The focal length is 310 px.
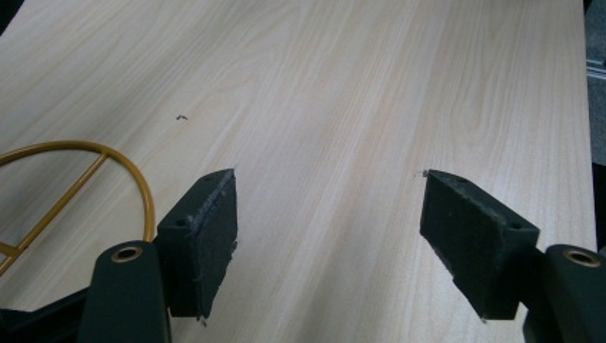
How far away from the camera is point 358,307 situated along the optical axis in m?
0.16

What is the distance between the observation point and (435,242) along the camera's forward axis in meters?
0.10

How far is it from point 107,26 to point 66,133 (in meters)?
0.13

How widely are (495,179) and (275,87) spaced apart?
162mm

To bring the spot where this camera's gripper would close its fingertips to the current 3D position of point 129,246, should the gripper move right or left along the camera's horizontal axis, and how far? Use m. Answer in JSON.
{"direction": "left", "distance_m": 0.049}

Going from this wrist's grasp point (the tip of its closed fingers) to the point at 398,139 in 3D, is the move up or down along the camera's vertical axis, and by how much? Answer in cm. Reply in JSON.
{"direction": "up", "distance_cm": 2.9}

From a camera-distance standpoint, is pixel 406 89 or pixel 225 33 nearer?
pixel 406 89

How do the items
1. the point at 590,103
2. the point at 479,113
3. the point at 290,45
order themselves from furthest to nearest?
the point at 590,103 → the point at 290,45 → the point at 479,113

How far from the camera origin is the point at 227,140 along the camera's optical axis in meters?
0.21

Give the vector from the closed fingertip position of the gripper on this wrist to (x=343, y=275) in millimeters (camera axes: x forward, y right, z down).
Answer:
(51, 12, 48)

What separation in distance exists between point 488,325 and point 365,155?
0.367ft

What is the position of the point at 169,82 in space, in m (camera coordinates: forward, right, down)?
(0.246, -0.106, -0.071)

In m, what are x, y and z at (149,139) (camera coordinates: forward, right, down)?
(0.218, -0.108, -0.023)

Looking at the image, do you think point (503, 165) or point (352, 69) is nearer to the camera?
point (503, 165)

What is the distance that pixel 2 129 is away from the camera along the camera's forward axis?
23.1cm

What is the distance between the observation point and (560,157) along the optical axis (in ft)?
0.64

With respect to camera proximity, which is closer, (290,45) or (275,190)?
(275,190)

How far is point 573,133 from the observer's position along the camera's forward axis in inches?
7.96

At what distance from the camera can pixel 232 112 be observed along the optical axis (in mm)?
226

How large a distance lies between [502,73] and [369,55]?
0.10m

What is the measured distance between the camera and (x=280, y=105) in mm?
228

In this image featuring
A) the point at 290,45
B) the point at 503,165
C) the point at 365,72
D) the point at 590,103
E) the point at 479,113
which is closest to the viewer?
the point at 503,165

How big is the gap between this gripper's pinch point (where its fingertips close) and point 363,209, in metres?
0.08

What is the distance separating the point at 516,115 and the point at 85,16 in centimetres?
38.7

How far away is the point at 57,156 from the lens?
21.5 centimetres

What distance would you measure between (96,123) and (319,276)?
0.644 ft

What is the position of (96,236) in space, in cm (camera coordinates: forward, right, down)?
(18.3, -12.3, 3.8)
